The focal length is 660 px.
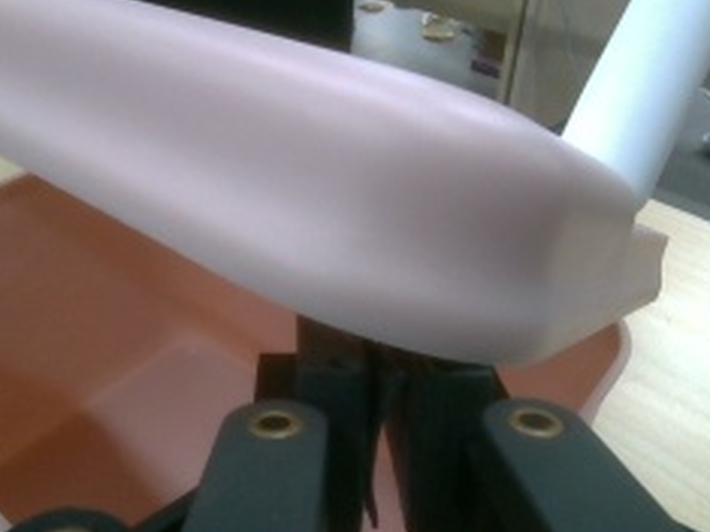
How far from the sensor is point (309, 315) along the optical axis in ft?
0.236

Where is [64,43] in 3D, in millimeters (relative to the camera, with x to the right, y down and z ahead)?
(-39, -30, 86)

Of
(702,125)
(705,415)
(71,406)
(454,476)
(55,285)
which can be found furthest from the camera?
(702,125)

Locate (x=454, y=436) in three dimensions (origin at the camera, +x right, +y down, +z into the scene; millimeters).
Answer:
(12, 20, 79)

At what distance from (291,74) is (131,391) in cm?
28.3

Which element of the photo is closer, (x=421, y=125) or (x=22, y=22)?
(x=421, y=125)

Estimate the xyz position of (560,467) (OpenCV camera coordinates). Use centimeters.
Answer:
(2.0, 2.0, 6.6)

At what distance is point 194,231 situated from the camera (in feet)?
0.253

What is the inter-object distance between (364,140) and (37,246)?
23.0cm

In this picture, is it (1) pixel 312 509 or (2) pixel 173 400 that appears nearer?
(1) pixel 312 509

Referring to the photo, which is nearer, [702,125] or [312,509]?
[312,509]

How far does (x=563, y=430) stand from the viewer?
73 mm

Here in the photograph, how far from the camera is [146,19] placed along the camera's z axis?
0.081 m

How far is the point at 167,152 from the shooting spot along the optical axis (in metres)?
0.079

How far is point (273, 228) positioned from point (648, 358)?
1.115ft

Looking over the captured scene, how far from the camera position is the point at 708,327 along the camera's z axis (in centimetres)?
38.5

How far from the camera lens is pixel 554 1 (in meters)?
1.641

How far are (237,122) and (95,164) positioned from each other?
0.024m

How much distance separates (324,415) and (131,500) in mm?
236

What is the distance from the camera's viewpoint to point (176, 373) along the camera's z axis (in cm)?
33.2

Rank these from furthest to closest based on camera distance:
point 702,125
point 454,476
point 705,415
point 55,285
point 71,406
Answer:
point 702,125 > point 705,415 > point 71,406 > point 55,285 > point 454,476

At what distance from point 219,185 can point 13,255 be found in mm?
213

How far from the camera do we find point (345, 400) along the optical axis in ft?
0.261
